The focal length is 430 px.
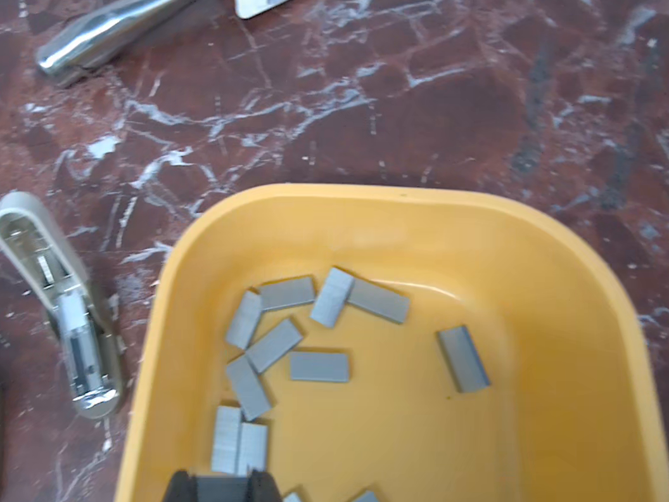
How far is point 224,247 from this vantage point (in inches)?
7.38

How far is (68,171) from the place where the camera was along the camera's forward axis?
24.4 centimetres

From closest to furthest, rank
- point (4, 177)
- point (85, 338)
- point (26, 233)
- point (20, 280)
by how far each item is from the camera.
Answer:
point (26, 233)
point (85, 338)
point (20, 280)
point (4, 177)

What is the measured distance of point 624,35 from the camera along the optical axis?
0.979ft

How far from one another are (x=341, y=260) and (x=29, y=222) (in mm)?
153

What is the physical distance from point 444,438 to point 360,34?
226 mm

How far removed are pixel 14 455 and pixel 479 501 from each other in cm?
22.3

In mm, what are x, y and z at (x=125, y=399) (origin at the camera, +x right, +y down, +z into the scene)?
(-108, 73, 204)

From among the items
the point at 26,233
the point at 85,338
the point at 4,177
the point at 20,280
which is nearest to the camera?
the point at 26,233

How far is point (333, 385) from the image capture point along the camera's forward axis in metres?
0.21

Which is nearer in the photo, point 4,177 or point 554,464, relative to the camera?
point 554,464

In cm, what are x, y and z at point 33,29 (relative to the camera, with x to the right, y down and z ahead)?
(-22.9, -16.2, 28.0)

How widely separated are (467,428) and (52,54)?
30.8 cm

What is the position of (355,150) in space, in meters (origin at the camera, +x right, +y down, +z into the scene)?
(0.009, -0.055, 0.262)

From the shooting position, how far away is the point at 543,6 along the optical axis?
30.4 centimetres

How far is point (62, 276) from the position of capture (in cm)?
19.1

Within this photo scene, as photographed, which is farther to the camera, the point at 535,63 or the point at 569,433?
the point at 535,63

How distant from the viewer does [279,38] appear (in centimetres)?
28.7

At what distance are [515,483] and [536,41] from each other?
0.23m

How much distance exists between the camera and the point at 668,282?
24.9 centimetres

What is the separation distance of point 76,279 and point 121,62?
164mm

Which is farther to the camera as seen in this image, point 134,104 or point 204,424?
point 134,104

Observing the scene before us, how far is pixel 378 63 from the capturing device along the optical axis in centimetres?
28.4
